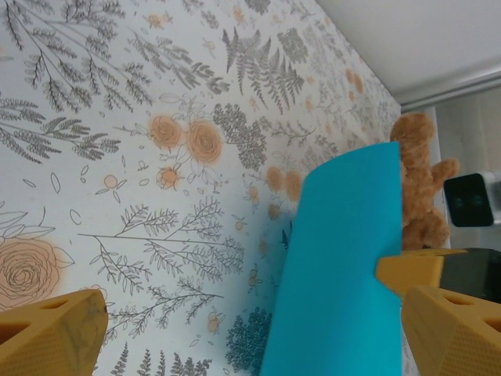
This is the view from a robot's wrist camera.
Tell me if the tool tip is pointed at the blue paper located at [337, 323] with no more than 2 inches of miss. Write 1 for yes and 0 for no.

0

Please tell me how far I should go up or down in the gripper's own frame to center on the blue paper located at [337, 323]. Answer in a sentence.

In the tool frame, the vertical correction needed to align with the blue paper located at [337, 323] is 4.1 inches down.

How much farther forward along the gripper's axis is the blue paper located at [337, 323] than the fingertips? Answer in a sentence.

The forward offset of the blue paper located at [337, 323] from the gripper's fingertips along the tool axis is 3.3 inches.

